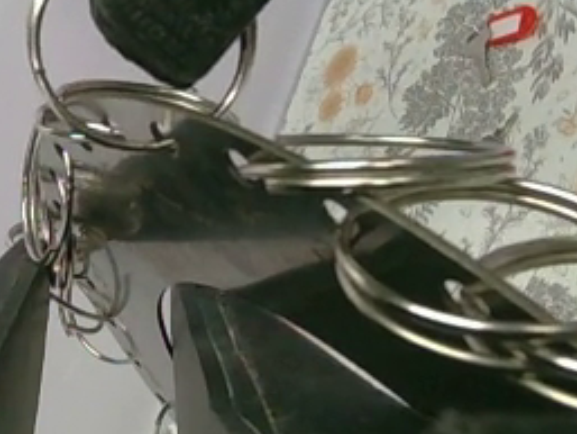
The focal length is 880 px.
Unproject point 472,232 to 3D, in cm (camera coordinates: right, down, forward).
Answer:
(10.9, 0.8, 56.2)

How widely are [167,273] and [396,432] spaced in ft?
0.210

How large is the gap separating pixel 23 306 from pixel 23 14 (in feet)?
2.044

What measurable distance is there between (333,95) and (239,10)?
675 millimetres

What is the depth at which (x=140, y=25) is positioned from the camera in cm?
7.9

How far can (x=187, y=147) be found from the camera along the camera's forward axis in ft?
0.402

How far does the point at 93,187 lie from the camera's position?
5.15 inches

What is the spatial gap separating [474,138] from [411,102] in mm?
79

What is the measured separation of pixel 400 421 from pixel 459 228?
1.647ft

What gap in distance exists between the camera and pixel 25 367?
0.352 ft

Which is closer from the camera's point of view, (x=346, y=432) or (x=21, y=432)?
(x=346, y=432)

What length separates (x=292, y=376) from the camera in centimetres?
8.9

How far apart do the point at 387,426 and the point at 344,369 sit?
16mm

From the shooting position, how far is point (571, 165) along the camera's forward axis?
0.526 metres

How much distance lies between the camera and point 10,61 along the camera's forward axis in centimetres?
67.0

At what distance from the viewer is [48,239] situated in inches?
5.26

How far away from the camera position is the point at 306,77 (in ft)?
2.600

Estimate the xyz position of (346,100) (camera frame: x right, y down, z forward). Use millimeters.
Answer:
(46, -96, 729)

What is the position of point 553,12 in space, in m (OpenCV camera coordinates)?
(0.168, -0.133, 0.590)
